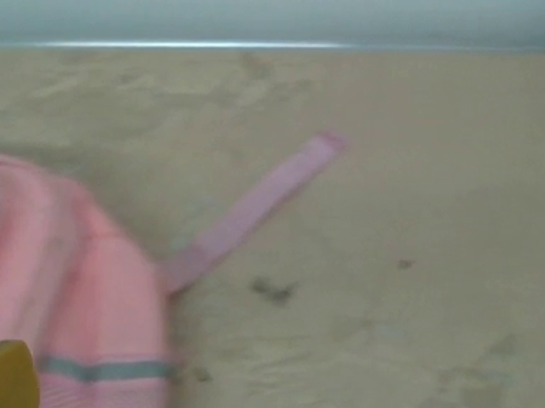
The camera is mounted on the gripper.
hand lateral shift for the teal strip @ (53, 364):
14 cm left
axial distance tip to the teal strip @ (53, 364):
14 cm
